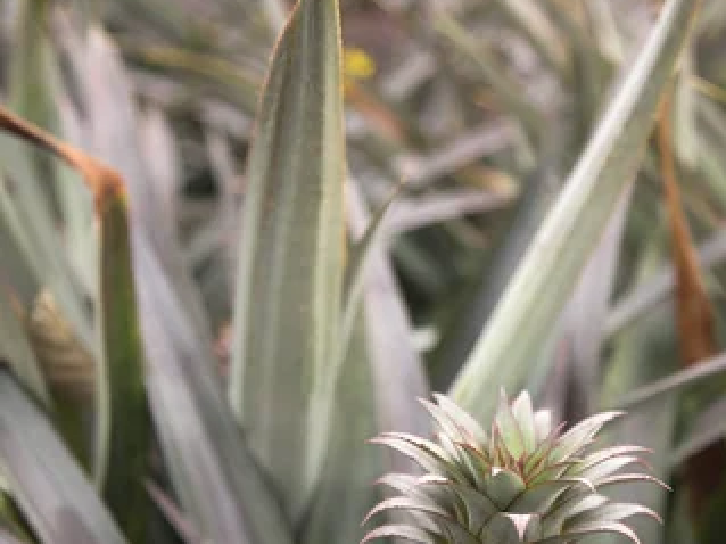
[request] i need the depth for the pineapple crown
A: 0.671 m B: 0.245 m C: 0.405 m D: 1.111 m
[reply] A
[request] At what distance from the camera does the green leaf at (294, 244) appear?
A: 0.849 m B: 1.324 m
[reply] A
